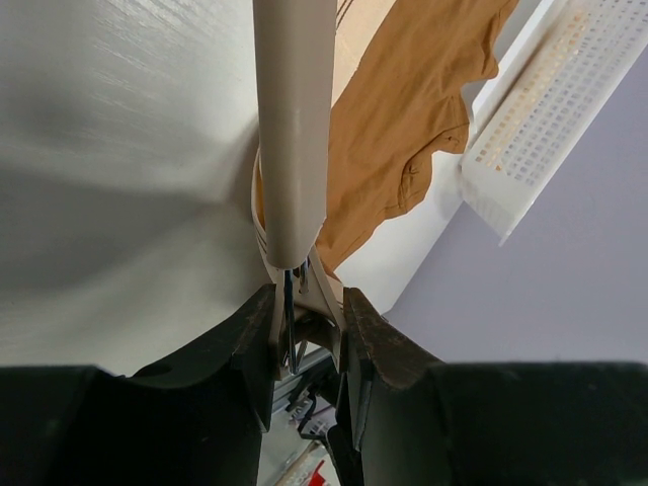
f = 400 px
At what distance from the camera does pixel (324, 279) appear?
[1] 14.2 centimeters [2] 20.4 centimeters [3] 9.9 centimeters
[1]
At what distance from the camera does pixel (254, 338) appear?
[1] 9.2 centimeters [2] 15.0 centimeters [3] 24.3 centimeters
[1]
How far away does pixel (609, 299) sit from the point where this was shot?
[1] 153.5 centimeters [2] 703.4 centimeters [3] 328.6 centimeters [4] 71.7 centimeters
[4]
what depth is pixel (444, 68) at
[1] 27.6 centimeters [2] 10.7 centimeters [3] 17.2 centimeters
[1]
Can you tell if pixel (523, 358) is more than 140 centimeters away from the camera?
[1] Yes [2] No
[2]
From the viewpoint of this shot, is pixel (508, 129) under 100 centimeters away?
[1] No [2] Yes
[2]
